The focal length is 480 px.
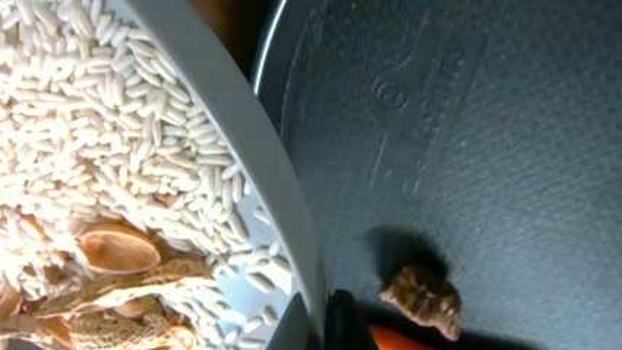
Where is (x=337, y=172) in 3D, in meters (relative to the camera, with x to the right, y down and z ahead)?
(0.013, -0.002, 0.224)

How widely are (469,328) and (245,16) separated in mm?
203

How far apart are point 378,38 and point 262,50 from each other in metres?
0.046

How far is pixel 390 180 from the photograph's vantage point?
22.2 centimetres

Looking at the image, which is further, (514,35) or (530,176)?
(530,176)

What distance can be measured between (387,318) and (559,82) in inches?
6.14

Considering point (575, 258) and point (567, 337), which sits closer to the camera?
point (575, 258)

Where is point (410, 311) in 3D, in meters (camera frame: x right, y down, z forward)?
(0.049, 0.067, 0.238)

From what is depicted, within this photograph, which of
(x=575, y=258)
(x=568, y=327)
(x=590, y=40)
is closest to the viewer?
(x=590, y=40)

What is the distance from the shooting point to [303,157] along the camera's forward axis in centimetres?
22.3

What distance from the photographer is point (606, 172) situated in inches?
7.93

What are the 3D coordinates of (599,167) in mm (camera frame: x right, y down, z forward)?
(125, -3, 201)

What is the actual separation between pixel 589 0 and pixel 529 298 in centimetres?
15.2

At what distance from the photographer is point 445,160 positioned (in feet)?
0.694

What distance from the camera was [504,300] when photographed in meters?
0.251

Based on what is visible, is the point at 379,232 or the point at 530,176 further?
the point at 379,232

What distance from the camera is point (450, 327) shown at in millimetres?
235

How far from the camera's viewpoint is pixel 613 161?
0.651ft

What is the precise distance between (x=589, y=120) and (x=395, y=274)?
0.391 ft

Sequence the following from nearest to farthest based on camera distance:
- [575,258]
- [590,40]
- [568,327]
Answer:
[590,40] < [575,258] < [568,327]

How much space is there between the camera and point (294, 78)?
0.661 feet

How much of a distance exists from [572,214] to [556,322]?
0.072 meters

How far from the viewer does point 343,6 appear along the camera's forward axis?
0.182m
